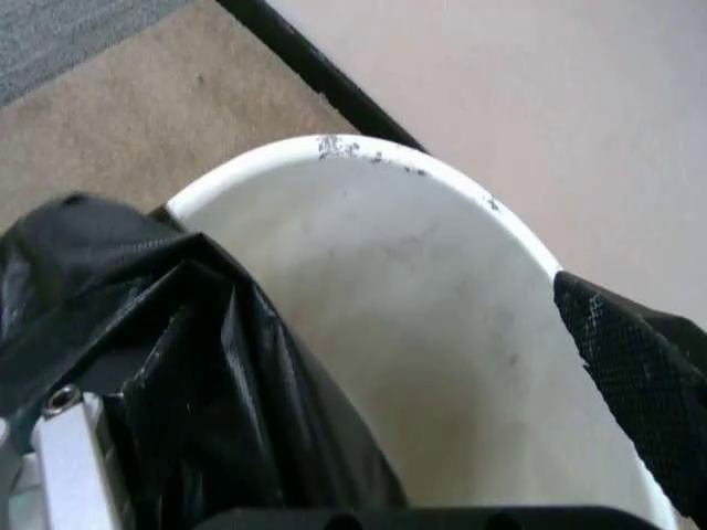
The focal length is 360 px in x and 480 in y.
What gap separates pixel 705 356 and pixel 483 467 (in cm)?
17.8

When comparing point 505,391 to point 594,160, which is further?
point 594,160

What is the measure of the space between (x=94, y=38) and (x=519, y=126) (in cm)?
60.8

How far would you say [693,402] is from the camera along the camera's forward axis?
70mm

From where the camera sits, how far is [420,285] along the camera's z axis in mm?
222

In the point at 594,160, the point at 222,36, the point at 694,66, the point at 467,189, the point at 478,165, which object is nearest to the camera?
the point at 467,189

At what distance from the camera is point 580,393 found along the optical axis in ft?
0.622

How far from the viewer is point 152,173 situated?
1.553 feet

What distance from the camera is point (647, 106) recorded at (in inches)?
13.22

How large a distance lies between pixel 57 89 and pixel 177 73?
153 millimetres

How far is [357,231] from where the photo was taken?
21.1cm

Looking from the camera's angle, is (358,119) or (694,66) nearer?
(694,66)

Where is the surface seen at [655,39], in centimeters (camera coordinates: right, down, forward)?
(26.8, -15.0, 31.0)

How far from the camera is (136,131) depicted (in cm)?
49.2

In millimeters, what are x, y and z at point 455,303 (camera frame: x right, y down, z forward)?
(64, 16, 218)

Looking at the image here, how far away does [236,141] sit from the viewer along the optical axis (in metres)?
0.523

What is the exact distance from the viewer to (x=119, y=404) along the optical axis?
0.068 metres

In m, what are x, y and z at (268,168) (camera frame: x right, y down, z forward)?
(-0.038, -0.035, 0.167)

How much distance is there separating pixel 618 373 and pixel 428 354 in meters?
0.153

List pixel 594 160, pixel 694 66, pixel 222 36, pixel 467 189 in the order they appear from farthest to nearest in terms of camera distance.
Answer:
1. pixel 222 36
2. pixel 594 160
3. pixel 694 66
4. pixel 467 189

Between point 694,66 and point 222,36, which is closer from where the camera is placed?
point 694,66

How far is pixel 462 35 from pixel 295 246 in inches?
12.88

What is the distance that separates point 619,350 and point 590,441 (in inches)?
4.73
